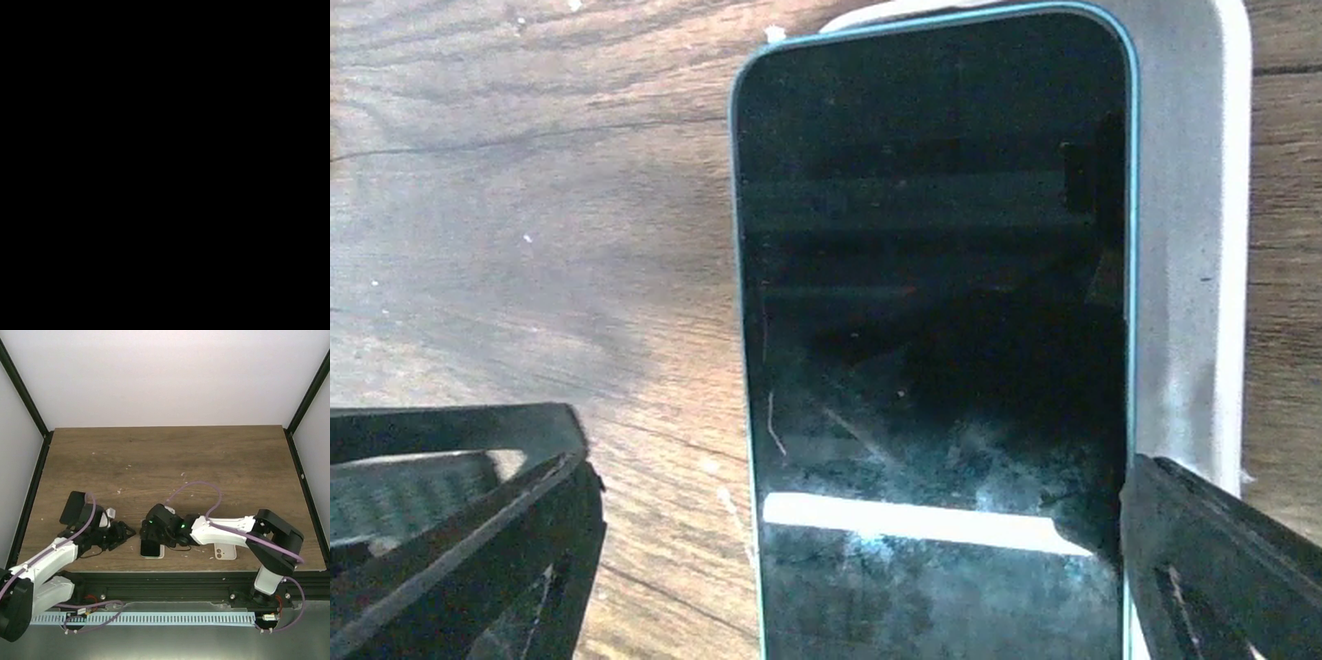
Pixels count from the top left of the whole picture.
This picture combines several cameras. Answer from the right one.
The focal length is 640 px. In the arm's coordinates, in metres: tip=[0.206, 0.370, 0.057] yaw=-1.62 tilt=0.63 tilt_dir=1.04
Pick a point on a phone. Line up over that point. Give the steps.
Phone: at (937, 286)
Spot straight below the gripper: (925, 447)
Error right in the picture ≈ 0.002 m
Error up in the picture ≈ 0.029 m
Picture right, in the arm's axes = (cos(yaw), sin(yaw)) = (cos(-1.62), sin(-1.62)) = (-0.049, -0.999)
Picture up, in the arm's axes = (-sin(yaw), cos(yaw)) = (0.999, -0.049)
Move = error right · picture right + error up · picture up = 0.002 · (-0.049, -0.999) + 0.029 · (0.999, -0.049) = (0.029, -0.003) m
New position = tip + move = (0.206, 0.370) + (0.029, -0.003) = (0.235, 0.367) m
Length of the move = √(0.029² + (-0.003)²) = 0.029 m
Lined up already (within 0.02 m)? 0.029 ≥ 0.02, so no
